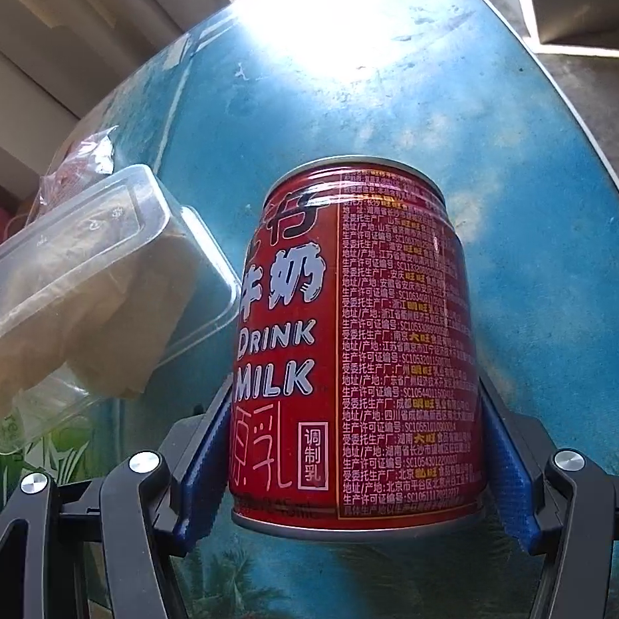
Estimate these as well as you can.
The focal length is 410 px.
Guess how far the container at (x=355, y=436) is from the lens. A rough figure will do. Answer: 0.07m
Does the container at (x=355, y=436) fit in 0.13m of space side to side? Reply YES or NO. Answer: YES
